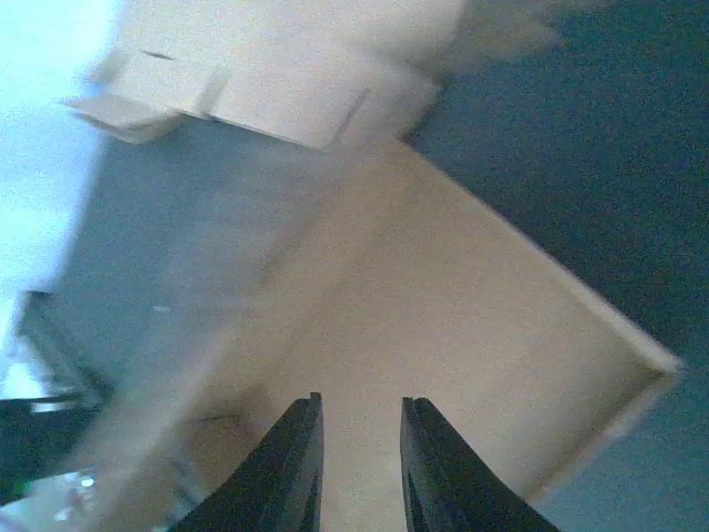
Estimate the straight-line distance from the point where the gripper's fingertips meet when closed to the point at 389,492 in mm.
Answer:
216

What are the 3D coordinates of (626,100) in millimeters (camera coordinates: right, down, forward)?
(154, -93, 239)

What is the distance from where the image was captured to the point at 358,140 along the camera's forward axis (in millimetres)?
324

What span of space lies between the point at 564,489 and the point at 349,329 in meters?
0.161

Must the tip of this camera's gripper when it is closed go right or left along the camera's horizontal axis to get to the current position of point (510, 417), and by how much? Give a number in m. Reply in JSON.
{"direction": "right", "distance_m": 0.088}

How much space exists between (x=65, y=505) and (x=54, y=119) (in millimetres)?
503

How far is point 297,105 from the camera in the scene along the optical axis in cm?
37.4

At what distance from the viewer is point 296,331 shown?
0.343 meters

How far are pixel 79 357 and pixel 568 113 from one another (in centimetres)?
58.1

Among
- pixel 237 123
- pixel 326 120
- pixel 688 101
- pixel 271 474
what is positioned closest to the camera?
pixel 271 474

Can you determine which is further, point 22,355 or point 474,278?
point 22,355

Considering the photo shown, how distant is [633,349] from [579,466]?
0.219 feet

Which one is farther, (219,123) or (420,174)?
(219,123)

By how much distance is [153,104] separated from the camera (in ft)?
1.654

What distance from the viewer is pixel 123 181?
54.0 centimetres

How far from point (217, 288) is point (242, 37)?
0.256m

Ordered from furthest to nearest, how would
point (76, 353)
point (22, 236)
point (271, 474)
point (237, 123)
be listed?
point (22, 236) → point (76, 353) → point (237, 123) → point (271, 474)

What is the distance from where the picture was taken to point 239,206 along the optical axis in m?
0.406

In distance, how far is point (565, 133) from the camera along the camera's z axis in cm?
25.4

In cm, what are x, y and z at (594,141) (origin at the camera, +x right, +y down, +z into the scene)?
(13.9, -7.2, 24.5)

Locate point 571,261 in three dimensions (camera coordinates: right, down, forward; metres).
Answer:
(0.124, -0.004, 0.242)

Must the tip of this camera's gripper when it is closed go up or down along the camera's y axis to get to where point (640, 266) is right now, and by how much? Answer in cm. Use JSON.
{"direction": "up", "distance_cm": 3.4}

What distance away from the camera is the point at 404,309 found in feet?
0.960

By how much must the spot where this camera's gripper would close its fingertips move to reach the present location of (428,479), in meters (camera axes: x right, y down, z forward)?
(0.009, 0.000, -0.028)

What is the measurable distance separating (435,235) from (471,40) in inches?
5.49

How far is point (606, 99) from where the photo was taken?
0.245m

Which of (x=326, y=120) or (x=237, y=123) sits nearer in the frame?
(x=326, y=120)
